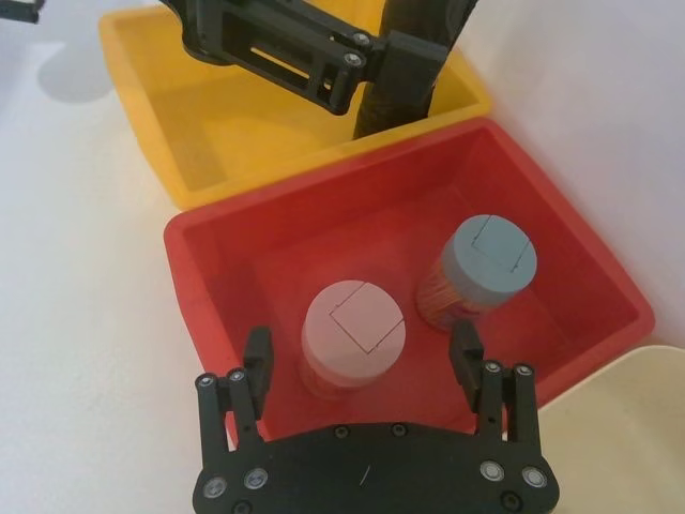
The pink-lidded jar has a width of 4.8 cm.
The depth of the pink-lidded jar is 20.2 cm.
